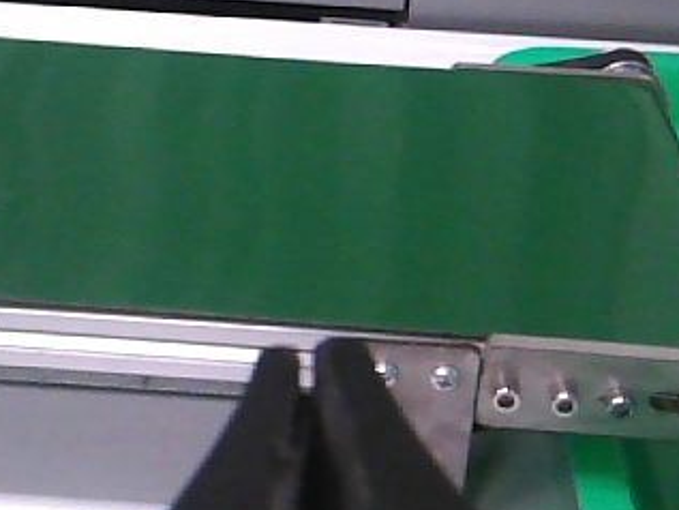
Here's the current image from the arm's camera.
Operator: What's the camera's distance to point (463, 43)?
A: 22.1 inches
B: 14.4 inches
Robot: A
Operator: Is point (39, 260) less than 17 inches out from the lens?
A: Yes
B: No
Robot: A
Operator: At what distance from the camera does point (247, 463) appear?
A: 3.5 inches
B: 13.4 inches
C: 6.9 inches
D: 1.8 inches
Robot: A
Operator: the depth at point (596, 468)?
A: 25.5 inches
B: 7.7 inches
C: 17.1 inches
D: 11.5 inches
Robot: D
